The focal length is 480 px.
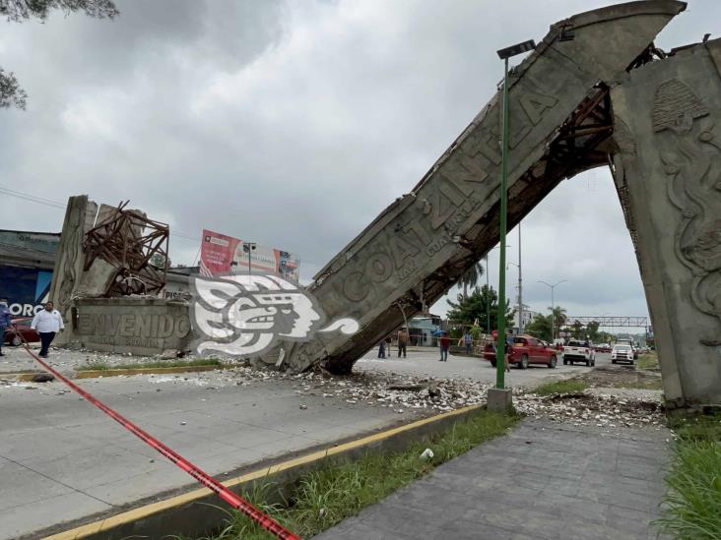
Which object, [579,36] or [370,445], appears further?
[579,36]

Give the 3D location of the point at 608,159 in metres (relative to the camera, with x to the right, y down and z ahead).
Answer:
(5.73, -2.55, 11.12)

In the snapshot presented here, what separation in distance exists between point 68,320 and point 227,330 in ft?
22.9

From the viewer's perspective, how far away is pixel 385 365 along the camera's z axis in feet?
62.6

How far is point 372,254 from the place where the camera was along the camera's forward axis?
1136cm

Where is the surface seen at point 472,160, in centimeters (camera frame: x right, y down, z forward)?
(246, -240, 1057)

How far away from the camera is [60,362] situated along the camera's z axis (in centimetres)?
1317

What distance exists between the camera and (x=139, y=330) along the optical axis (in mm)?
16719

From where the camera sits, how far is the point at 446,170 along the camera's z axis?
10.7 m

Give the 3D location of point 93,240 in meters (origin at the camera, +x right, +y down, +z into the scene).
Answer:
(-10.74, -1.19, 19.30)

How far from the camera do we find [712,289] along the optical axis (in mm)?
7883

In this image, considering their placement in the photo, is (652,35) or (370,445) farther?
(652,35)

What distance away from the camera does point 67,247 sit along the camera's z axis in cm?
1966

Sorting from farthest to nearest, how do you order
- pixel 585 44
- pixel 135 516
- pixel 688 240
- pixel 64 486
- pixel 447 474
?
pixel 585 44
pixel 688 240
pixel 447 474
pixel 64 486
pixel 135 516

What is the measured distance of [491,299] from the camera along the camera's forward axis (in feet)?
160

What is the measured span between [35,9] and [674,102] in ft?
39.0

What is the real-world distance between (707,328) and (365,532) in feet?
23.3

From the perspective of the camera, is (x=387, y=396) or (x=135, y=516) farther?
(x=387, y=396)

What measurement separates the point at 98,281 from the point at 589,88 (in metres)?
18.2

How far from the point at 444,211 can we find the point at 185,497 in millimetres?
8391

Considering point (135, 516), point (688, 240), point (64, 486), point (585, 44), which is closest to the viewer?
point (135, 516)

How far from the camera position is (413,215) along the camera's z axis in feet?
36.1

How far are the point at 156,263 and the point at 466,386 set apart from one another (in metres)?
21.2
